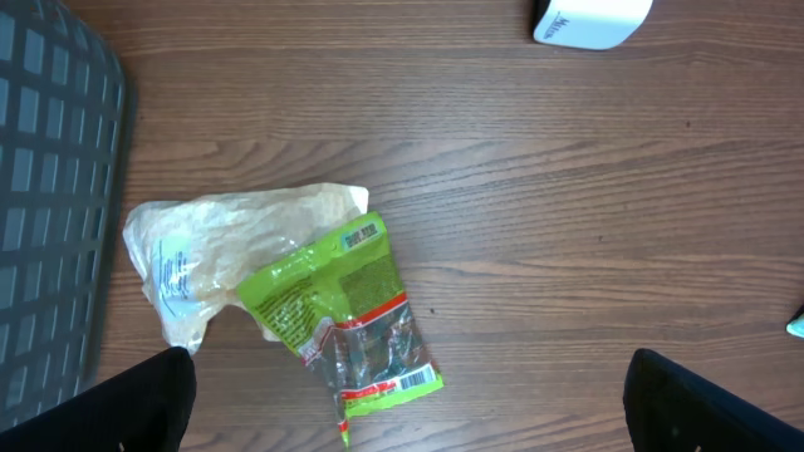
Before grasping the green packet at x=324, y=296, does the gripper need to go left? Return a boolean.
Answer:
True
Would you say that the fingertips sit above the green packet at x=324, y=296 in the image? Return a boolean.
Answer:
False.
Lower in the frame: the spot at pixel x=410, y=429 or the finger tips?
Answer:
The spot at pixel x=410, y=429.
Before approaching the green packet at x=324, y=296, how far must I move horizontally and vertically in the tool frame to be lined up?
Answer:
2.8 in to the left and 5.6 in down.
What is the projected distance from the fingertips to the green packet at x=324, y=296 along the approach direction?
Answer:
Approx. 9.0 in.
